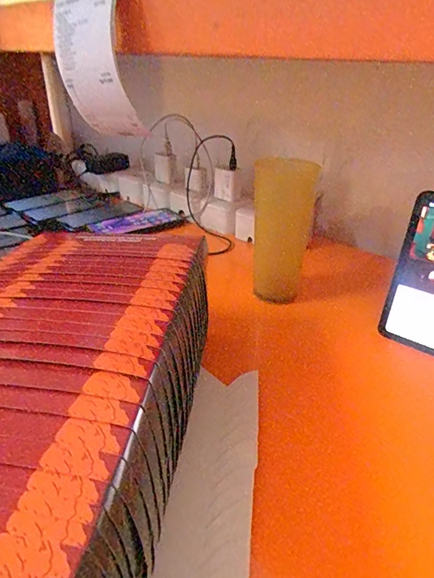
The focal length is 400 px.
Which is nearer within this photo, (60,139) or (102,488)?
(102,488)

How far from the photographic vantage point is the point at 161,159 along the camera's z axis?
2.542ft

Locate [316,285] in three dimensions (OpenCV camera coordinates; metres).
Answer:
(0.129, -0.005, 0.516)

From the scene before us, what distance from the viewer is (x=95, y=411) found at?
19.2 centimetres

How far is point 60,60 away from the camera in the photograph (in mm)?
361

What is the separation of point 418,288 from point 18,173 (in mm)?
1149

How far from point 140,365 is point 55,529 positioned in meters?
0.086

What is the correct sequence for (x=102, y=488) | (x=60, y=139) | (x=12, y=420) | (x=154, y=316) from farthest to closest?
(x=60, y=139) → (x=154, y=316) → (x=12, y=420) → (x=102, y=488)

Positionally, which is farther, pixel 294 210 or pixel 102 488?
pixel 294 210

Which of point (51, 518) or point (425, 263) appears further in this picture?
point (425, 263)

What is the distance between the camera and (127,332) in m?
0.235

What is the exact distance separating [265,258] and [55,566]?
1.369ft

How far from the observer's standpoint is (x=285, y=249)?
1.676 feet

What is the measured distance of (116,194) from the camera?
2.838ft

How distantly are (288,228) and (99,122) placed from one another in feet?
0.823

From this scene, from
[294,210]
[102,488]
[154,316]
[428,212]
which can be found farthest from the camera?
[294,210]

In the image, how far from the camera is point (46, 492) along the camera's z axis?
0.158m

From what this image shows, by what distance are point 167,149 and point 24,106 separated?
487 mm

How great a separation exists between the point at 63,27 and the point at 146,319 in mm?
285

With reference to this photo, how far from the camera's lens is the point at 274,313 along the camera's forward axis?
1.712 feet

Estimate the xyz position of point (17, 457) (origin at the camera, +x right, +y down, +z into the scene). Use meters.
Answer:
(-0.085, 0.072, 0.170)

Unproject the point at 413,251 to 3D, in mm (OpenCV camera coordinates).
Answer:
(203, -39, 411)

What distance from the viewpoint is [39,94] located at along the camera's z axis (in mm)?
999
